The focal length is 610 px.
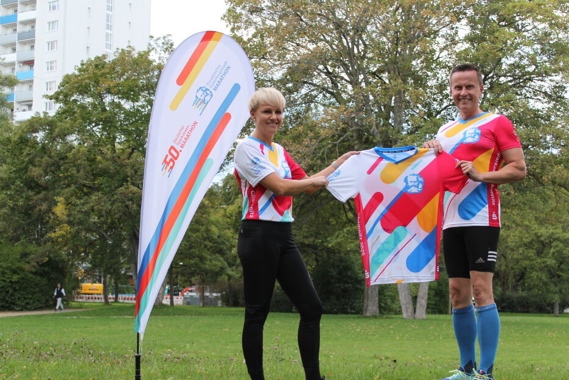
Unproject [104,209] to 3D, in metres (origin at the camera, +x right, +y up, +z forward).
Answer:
(-8.45, -0.93, 29.09)

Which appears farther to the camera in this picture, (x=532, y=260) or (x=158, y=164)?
(x=532, y=260)

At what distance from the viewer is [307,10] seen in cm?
2437

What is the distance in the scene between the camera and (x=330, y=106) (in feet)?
78.4

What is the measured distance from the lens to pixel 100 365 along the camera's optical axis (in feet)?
23.9

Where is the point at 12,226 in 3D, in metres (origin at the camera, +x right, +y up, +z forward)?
(-14.08, -1.91, 32.09)

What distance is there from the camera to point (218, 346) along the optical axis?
1274 centimetres

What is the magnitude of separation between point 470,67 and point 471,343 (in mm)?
2357

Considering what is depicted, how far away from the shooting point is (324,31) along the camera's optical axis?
24.2 meters

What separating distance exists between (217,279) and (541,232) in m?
24.4

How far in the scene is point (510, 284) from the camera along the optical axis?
172ft

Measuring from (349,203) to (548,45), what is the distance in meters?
10.5

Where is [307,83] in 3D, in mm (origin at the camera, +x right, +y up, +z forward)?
(989, 4558, 26170)

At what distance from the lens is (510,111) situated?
71.0 ft

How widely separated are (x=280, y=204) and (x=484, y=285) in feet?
5.76

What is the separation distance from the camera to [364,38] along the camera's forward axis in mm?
25886

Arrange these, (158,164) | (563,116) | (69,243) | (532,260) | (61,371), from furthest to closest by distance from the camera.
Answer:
(532,260)
(69,243)
(563,116)
(61,371)
(158,164)

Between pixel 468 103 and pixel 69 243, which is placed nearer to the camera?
pixel 468 103

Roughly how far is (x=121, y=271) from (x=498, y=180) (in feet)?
132

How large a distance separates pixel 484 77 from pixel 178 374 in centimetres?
2103

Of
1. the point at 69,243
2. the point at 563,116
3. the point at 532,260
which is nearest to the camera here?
the point at 563,116

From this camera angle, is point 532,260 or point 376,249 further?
point 532,260

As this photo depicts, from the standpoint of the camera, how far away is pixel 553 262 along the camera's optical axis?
4426 cm
